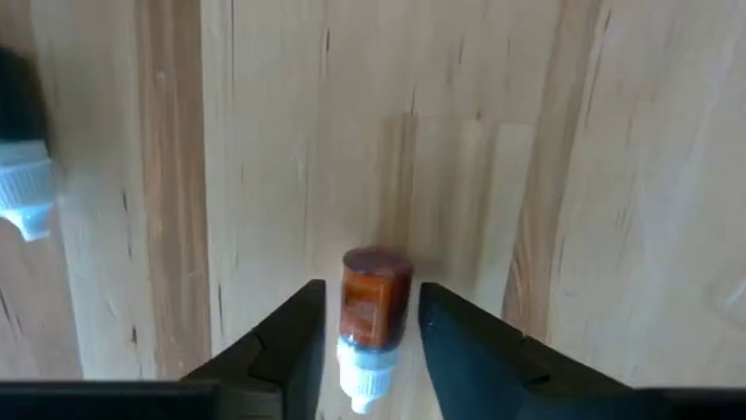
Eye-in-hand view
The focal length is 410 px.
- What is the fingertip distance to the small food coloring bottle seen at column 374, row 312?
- 0.006 meters
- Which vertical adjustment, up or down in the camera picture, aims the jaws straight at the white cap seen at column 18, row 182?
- up
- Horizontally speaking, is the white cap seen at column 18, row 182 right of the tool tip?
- no
